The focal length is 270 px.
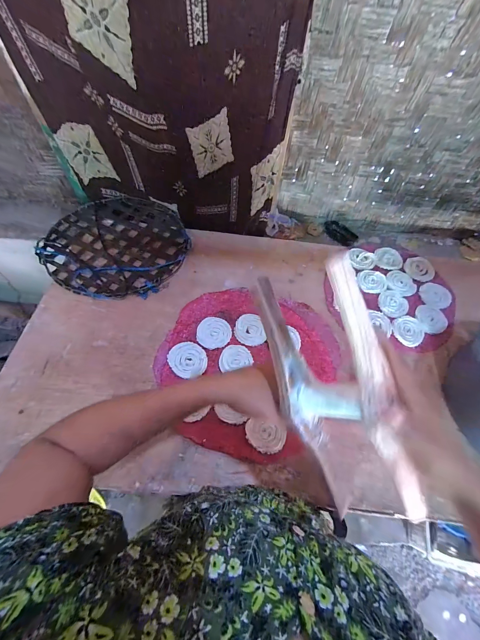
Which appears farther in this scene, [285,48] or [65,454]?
[285,48]

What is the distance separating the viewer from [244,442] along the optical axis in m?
0.51

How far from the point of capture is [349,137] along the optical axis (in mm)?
716

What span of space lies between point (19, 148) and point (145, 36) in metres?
0.65

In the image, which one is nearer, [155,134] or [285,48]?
[285,48]

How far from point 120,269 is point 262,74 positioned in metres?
0.51

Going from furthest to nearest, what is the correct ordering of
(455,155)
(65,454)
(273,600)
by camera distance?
(455,155), (65,454), (273,600)

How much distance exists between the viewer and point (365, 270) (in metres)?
0.74

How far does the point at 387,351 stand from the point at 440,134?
1.887 feet

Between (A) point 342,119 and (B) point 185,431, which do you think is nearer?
(B) point 185,431

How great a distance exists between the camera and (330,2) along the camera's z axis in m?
0.51

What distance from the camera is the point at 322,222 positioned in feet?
3.08

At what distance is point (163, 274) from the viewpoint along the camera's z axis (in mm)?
680

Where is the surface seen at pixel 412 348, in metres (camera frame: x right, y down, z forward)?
(0.409, 0.067, 0.637)

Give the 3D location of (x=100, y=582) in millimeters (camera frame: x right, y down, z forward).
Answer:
(-94, 176, 180)

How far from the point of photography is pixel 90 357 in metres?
0.57

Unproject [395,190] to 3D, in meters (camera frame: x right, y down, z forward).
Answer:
(0.488, -0.405, 0.840)

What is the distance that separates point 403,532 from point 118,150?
182.9 cm

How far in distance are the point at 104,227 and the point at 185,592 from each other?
811 millimetres

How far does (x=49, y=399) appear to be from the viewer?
52.5cm

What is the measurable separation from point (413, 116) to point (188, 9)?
0.56 meters

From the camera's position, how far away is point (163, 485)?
0.47 metres

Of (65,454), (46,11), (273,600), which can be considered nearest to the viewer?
(273,600)
